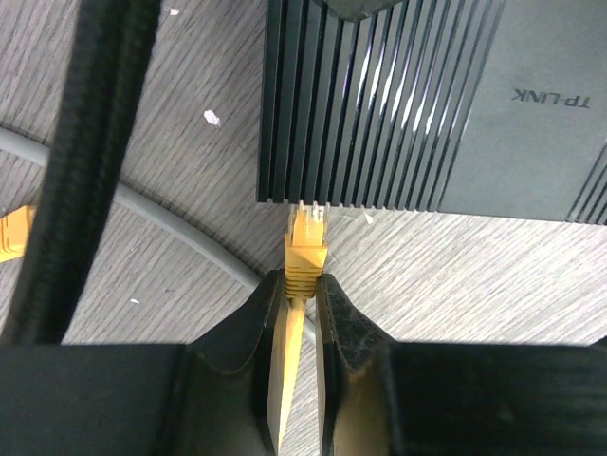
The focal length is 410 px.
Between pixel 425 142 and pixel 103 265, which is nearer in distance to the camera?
pixel 425 142

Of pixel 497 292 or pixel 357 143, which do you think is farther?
pixel 497 292

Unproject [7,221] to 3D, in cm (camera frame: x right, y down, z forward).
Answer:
(-9.5, -0.2, 13.1)

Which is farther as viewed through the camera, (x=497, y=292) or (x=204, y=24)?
(x=497, y=292)

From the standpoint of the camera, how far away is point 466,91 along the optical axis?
0.104 meters

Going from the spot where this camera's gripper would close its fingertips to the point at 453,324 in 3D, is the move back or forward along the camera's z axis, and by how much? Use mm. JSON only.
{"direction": "forward", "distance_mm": 25}

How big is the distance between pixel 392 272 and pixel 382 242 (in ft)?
0.048

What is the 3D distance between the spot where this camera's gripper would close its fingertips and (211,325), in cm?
4.5

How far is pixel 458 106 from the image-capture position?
107 mm

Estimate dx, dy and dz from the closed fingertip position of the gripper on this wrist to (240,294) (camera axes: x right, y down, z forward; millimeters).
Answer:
(-22, 7, 11)

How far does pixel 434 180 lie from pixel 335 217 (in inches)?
1.48

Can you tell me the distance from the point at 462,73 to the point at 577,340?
0.484ft

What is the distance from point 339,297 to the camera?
0.112 meters

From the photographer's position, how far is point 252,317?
0.097 m

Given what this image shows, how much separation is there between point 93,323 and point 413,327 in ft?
0.433

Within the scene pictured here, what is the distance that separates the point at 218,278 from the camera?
15.5 cm

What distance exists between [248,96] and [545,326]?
158 mm

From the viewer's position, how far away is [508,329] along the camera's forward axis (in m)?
0.177

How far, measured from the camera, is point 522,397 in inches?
1.25

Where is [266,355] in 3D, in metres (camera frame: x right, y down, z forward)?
(-0.007, 0.025, 0.082)

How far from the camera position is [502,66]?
0.333 feet

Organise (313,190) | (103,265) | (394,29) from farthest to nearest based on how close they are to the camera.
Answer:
1. (103,265)
2. (313,190)
3. (394,29)

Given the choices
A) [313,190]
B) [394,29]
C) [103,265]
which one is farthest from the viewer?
[103,265]

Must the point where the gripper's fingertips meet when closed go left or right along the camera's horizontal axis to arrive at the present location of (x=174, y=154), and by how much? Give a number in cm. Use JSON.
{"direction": "left", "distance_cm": 3.8}

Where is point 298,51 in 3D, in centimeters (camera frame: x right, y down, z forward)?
(-0.1, -4.2, 9.7)

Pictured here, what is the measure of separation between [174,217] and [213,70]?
0.166 feet

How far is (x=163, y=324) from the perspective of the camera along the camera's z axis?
0.166 metres
